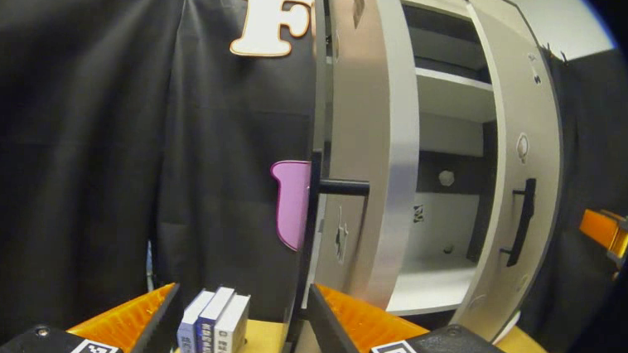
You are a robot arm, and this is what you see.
Of point 81,90 and point 275,82, the lower depth value goes to point 81,90.
The depth of point 182,152 is 63 centimeters.
The depth at point 245,306 is 51 centimeters.
